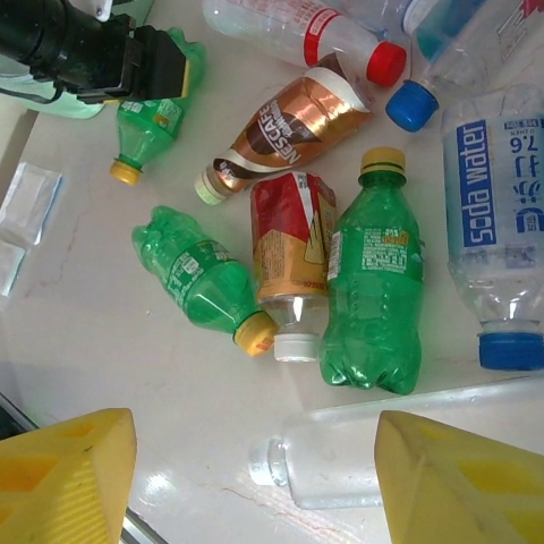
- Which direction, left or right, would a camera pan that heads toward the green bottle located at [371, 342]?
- right
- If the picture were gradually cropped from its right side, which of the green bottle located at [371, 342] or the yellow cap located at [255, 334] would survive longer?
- the yellow cap
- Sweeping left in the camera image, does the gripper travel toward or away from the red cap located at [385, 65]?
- away from
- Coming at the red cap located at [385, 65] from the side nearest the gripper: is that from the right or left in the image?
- left
